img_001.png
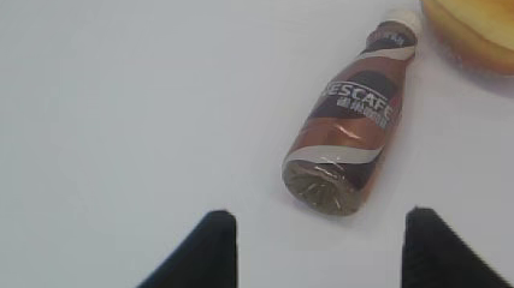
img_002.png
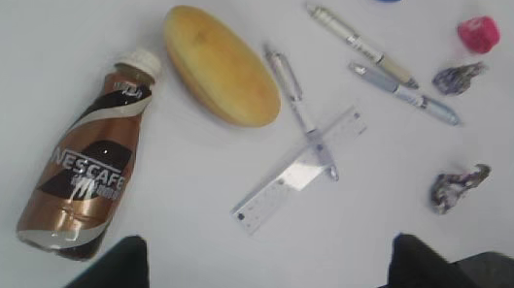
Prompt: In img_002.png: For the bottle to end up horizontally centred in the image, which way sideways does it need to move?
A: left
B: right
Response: B: right

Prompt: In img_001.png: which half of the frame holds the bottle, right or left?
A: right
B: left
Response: A: right

